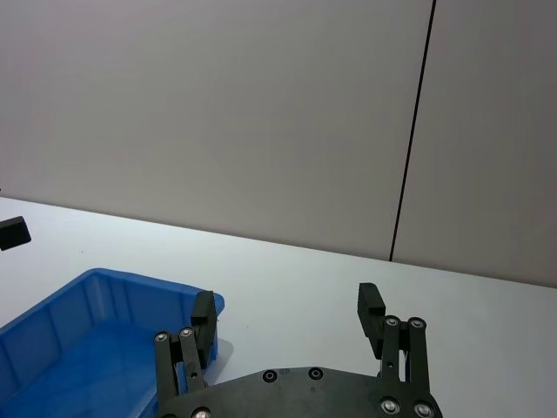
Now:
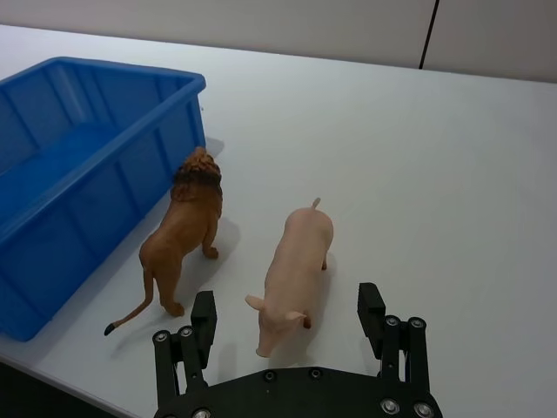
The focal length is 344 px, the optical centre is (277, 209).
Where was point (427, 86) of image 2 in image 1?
[400, 281]
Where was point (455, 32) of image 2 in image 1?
[415, 236]
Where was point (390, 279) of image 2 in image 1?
out of view
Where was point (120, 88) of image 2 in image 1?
[146, 298]
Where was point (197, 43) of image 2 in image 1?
[200, 227]
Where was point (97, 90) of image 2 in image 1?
[125, 297]
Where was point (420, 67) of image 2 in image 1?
[390, 258]
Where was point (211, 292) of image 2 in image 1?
out of view
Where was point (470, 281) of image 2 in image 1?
out of view
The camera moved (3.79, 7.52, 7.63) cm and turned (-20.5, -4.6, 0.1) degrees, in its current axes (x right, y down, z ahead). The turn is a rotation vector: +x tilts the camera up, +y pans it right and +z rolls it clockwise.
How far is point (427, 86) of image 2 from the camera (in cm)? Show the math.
In image 1: (400, 281)
Lens distortion: small
Corrected for the turn = (400, 281) rotated by (20.5, 4.6, -0.1) degrees = (431, 156)
Disparity in y = 156 − 86 = 70 px
Pixels from centre = 156 − 209 = -53 px
Depth = (focal length × move down − pixels from centre × move ahead) / disparity = (344 × 7.52 − (-53) × 7.63) / 70 = (2586.88 − (-404.39)) / 70 = 2991.27 / 70 = 42.7 cm
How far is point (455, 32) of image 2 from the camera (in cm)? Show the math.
In image 1: (415, 236)
Lens distortion: small
Corrected for the turn = (415, 236) rotated by (20.5, 4.6, -0.1) degrees = (454, 109)
Disparity in y = 109 − 32 = 77 px
Pixels from centre = 109 − 209 = -100 px
Depth = (focal length × move down − pixels from centre × move ahead) / disparity = (344 × 7.52 − (-100) × 7.63) / 77 = (2586.88 − (-763)) / 77 = 3349.88 / 77 = 43.5 cm
